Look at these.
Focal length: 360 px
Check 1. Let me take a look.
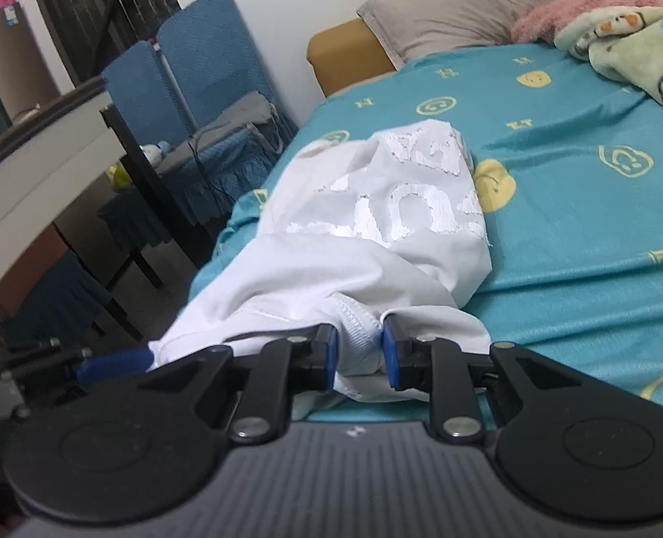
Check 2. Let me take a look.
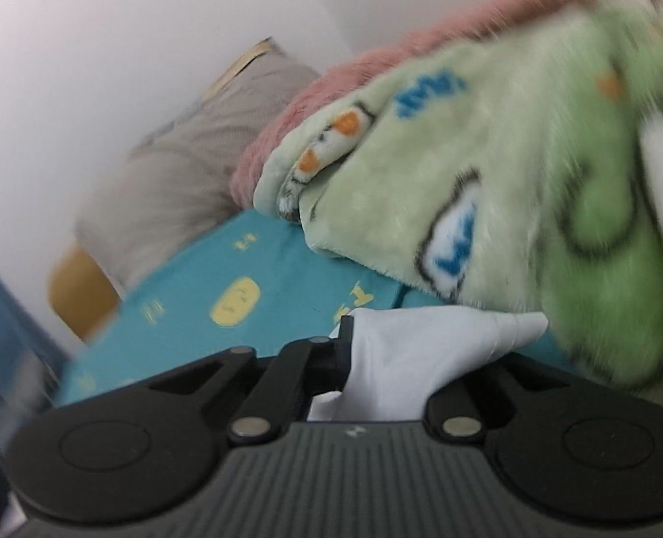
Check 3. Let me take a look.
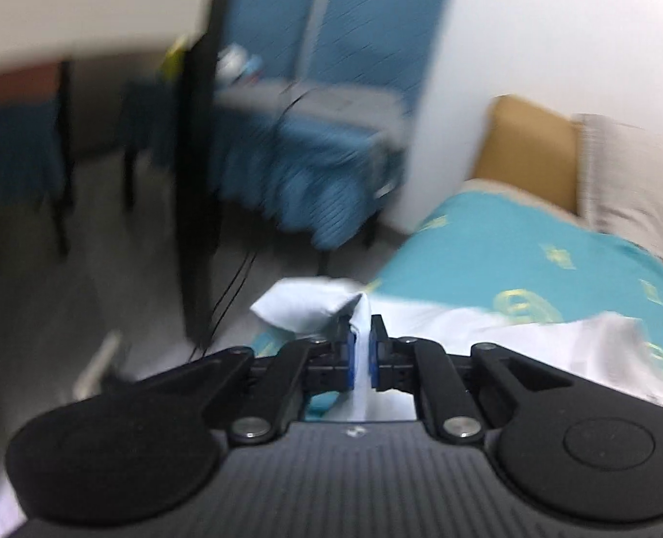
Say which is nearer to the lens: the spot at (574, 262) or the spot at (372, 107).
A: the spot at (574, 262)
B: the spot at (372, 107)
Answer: A: the spot at (574, 262)
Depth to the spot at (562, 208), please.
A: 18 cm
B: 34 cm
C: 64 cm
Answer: C: 64 cm
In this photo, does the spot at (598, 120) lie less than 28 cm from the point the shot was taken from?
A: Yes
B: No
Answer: B: No
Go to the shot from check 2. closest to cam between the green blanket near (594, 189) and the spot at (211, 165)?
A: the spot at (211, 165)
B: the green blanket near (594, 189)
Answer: B: the green blanket near (594, 189)
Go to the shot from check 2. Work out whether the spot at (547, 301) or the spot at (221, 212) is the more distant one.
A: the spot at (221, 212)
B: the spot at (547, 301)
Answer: A: the spot at (221, 212)
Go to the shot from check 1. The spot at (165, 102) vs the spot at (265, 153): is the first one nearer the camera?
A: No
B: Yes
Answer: A: No
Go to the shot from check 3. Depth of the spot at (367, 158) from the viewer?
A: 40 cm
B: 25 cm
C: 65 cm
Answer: C: 65 cm
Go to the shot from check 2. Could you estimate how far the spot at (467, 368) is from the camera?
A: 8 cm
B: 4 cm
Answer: A: 8 cm
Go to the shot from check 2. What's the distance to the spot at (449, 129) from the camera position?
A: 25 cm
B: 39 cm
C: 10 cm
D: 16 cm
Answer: A: 25 cm
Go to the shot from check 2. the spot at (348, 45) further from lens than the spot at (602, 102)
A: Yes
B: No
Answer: A: Yes
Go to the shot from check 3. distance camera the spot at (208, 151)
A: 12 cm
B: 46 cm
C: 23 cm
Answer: B: 46 cm
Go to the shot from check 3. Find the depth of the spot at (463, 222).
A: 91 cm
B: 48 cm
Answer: B: 48 cm
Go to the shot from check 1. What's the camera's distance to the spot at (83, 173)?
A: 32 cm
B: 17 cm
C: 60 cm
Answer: C: 60 cm
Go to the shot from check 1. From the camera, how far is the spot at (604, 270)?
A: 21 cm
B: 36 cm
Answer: A: 21 cm
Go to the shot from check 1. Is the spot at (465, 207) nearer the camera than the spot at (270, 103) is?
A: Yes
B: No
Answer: A: Yes
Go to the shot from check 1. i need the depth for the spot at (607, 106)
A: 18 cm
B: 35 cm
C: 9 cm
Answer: B: 35 cm
